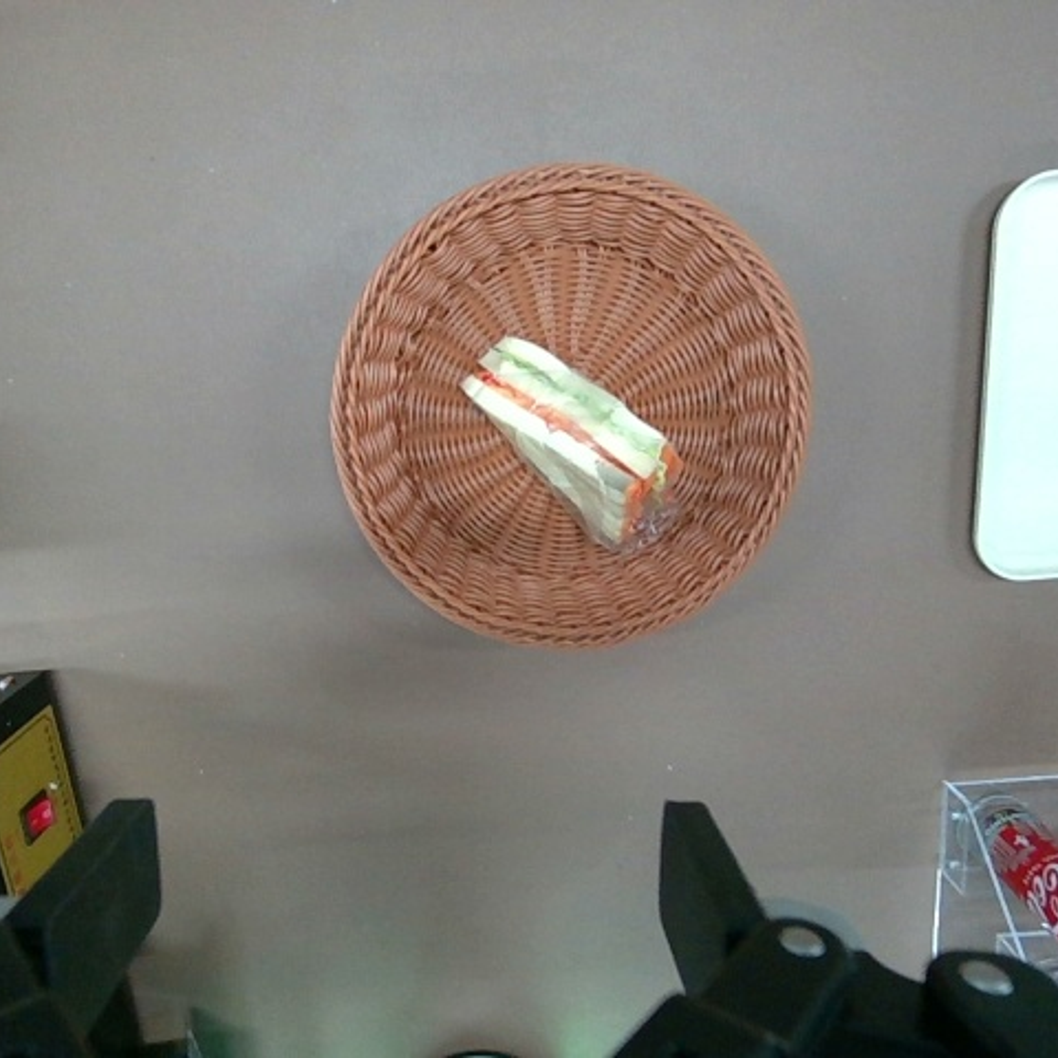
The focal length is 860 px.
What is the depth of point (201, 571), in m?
0.605
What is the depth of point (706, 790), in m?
0.638
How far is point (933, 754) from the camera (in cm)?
62.9
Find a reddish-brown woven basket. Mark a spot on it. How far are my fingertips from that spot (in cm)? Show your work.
Where the fingertips would meet: at (416, 814), depth ≈ 16.3 cm
Reddish-brown woven basket: at (598, 263), depth ≈ 54.3 cm
Forward = object depth − fingertip depth = 54.3 − 16.3 = 38.0 cm
Right of the fingertips ≈ 8.7 cm
Down from the fingertips ≈ -22.9 cm
Straight-line distance = √(forward² + right² + down²) = √(38.0² + 8.7² + (-22.9)²) = 45.2 cm
